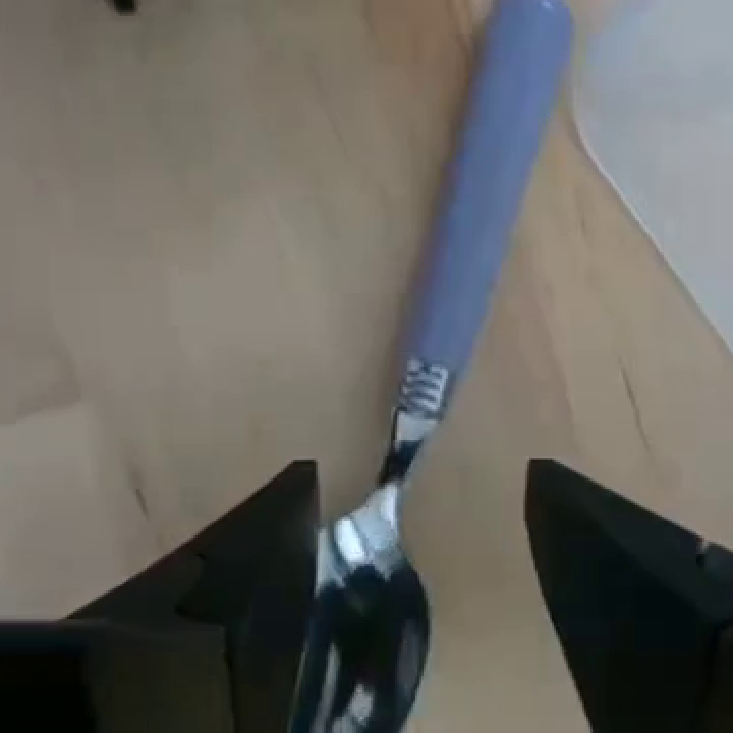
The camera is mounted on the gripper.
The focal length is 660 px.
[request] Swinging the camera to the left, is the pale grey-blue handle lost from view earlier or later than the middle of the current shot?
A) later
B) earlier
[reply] B
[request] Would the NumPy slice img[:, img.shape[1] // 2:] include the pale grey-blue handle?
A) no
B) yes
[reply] B
